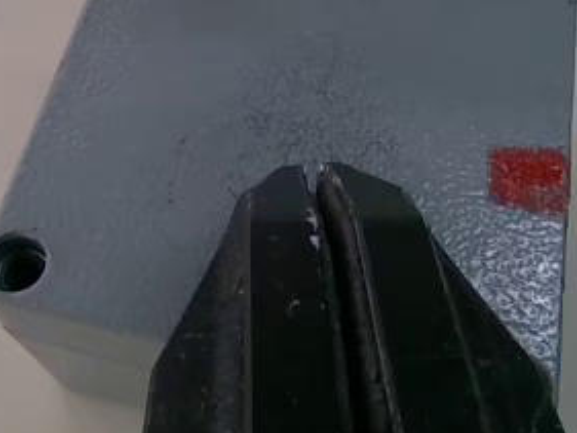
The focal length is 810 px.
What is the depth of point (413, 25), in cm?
11.8
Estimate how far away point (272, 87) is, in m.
0.112
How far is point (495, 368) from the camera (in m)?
0.064
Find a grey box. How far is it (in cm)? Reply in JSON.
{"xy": [267, 25], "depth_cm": 11.7}
